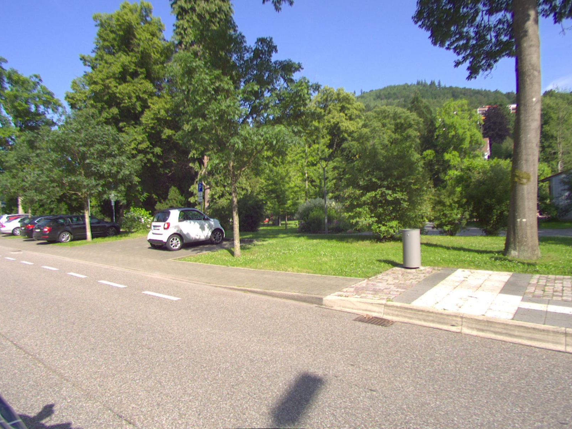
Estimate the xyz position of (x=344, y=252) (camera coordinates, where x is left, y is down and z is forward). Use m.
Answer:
(-1.64, 1.04, 10.19)

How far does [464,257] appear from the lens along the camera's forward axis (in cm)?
829

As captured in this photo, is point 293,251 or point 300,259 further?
point 293,251

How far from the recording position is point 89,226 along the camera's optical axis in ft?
60.1

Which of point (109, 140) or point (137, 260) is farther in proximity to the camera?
point (109, 140)

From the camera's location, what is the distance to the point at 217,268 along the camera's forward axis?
29.8ft

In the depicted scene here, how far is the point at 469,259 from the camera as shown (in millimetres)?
7894

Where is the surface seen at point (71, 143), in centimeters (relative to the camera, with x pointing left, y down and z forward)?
(987, -319, 1591)

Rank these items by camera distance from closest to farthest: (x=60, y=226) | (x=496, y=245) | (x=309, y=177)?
(x=496, y=245) < (x=60, y=226) < (x=309, y=177)

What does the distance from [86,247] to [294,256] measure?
11.3 meters

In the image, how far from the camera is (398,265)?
800cm

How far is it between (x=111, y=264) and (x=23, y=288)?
11.3 feet

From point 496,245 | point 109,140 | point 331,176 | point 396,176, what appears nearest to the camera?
point 496,245

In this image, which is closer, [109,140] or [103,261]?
[103,261]

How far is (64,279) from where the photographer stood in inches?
333

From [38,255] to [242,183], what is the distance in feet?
60.6

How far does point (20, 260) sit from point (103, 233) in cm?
835

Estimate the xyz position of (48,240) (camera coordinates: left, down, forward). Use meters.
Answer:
(12.37, 1.30, 17.99)

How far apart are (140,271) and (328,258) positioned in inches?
198

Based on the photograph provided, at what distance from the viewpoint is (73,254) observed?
13773 millimetres

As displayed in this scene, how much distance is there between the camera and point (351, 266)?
26.2 feet

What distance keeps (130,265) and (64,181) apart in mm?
10559

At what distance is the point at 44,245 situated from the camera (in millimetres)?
18340
